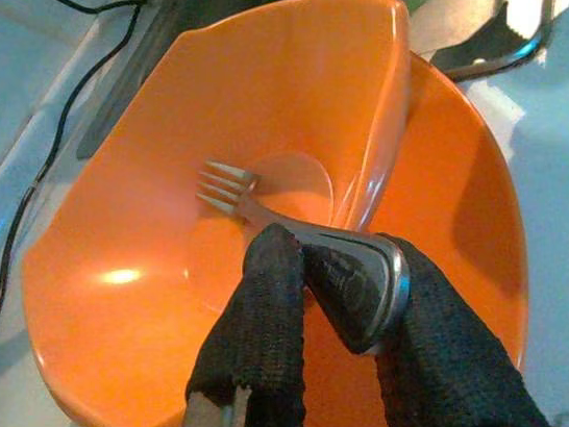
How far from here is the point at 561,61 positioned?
0.584 ft

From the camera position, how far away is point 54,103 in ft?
1.631

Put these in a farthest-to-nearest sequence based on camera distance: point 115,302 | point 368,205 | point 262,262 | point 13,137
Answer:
point 13,137, point 115,302, point 368,205, point 262,262

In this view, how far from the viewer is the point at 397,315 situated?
6.9 cm

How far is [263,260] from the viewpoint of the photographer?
0.084 meters

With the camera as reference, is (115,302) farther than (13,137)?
No

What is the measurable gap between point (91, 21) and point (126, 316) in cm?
47.3

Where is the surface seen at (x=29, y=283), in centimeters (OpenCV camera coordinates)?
(-12.2, 3.4, 20.4)

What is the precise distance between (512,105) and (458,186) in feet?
0.221

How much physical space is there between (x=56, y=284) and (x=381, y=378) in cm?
18.7

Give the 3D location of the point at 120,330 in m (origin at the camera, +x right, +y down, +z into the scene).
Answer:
(-0.075, 0.054, 0.193)

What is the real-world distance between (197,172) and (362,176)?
0.147m

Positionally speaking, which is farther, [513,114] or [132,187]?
[132,187]

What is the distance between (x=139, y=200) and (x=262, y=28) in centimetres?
11.5

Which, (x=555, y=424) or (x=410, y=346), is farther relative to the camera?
(x=555, y=424)

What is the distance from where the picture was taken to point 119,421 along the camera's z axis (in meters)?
0.130

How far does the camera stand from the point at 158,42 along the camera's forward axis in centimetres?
48.7

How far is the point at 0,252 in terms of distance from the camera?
43.6 centimetres

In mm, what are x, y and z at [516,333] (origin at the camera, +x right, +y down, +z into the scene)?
(60, 31, 106)

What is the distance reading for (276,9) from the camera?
0.199 metres

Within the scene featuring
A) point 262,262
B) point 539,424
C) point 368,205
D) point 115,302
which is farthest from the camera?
point 115,302

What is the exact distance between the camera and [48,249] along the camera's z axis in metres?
0.219

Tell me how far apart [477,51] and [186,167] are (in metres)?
0.166
